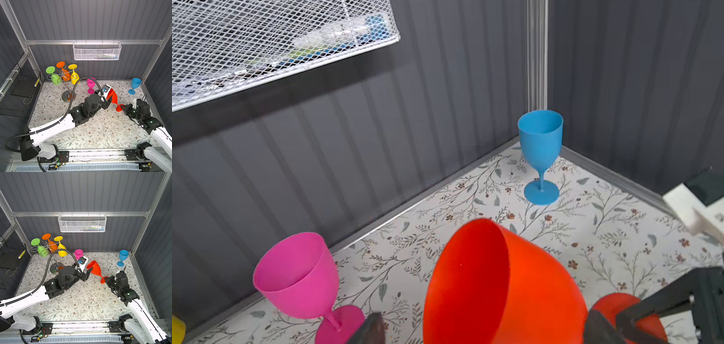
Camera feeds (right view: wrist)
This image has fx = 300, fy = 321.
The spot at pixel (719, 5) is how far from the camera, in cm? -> Approx. 39.3 centimetres
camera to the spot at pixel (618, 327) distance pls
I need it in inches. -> Approx. 9.4 inches
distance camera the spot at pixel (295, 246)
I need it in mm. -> Approx. 447 millimetres
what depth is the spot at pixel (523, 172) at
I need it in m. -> Approx. 0.697 metres
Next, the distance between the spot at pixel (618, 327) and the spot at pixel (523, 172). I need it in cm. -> Approx. 47.6 centimetres
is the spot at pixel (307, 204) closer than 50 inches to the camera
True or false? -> True
